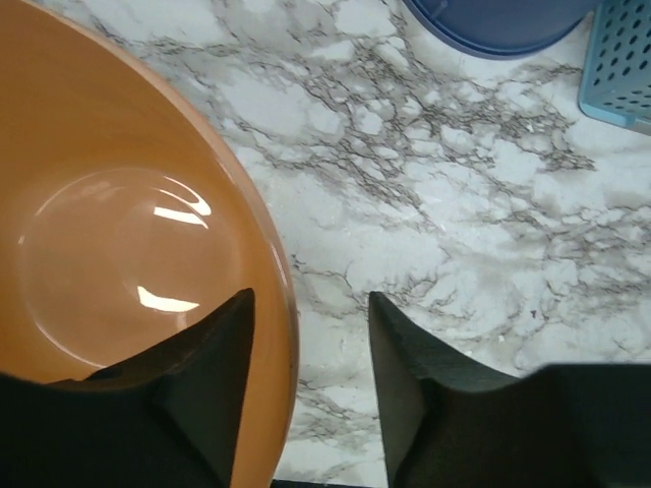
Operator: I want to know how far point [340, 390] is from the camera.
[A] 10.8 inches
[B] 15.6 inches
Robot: [B]
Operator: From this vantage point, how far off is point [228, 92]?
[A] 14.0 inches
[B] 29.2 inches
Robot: [A]
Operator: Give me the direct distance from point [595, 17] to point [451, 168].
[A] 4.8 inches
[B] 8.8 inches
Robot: [B]
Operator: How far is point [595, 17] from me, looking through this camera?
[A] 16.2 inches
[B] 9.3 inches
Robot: [A]
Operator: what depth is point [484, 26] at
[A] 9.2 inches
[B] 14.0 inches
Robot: [B]
